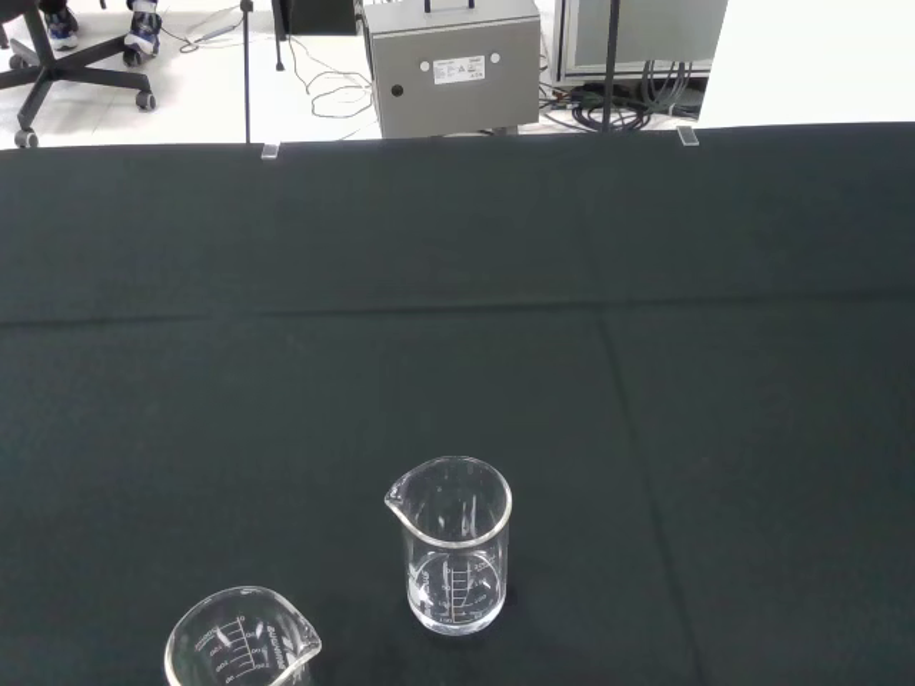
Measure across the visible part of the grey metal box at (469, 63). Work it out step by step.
Real span: about 40.2 cm
Edges: (372, 71), (538, 58)
Span in pixels = sqrt((538 - 372)^2 + (71 - 58)^2) = 167 px
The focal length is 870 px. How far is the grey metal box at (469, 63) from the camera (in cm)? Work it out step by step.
Distance from the camera = focal length * real span / span in pixels = 870 * 40.2 / 167 = 209.4 cm
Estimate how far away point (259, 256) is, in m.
0.869
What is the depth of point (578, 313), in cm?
79.5
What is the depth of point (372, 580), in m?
0.581
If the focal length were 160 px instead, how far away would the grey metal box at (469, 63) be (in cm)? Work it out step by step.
Distance from the camera = focal length * real span / span in pixels = 160 * 40.2 / 167 = 38.5 cm
